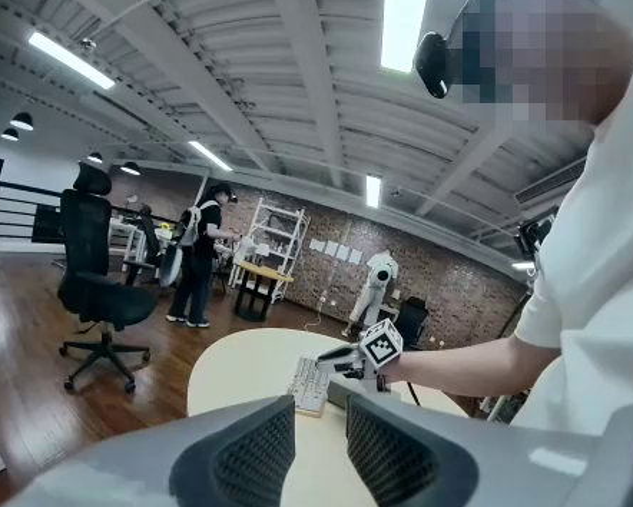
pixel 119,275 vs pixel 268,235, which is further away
pixel 268,235
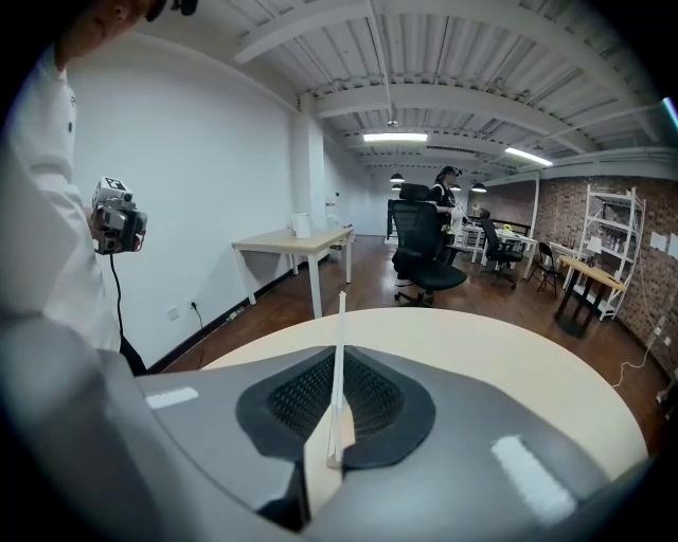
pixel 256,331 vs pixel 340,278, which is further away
pixel 340,278
